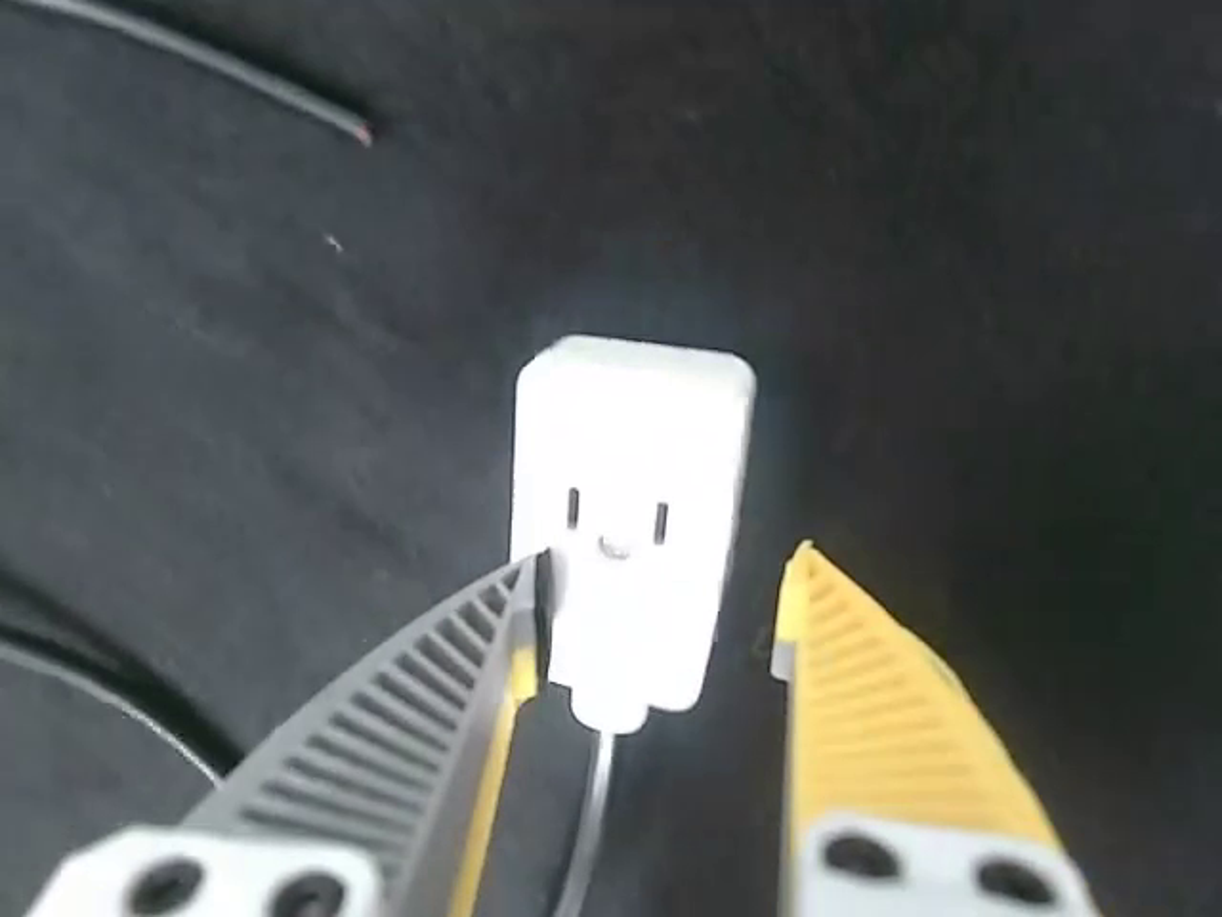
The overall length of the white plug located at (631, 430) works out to 56 mm.
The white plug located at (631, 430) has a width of 30 mm.
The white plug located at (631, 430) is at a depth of 114 mm.
